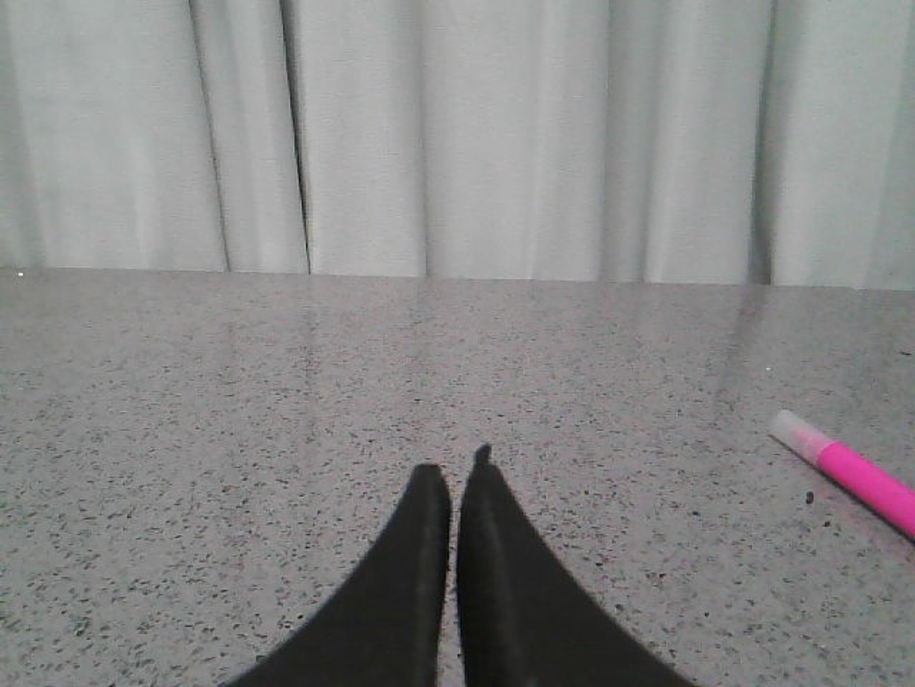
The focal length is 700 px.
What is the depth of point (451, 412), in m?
0.38
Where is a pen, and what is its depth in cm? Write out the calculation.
Pixel: (847, 474)
Opposite edges: (839, 486), (861, 455)
Size in pixels = sqrt((861 - 839)**2 + (486 - 455)**2) = 38 px
Actual size ~ 1.7 cm
Distance = focal length * actual size / size in pixels = 700 * 1.7 / 38 = 31.3 cm
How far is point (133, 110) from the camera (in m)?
0.58
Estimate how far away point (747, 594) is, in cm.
25.6
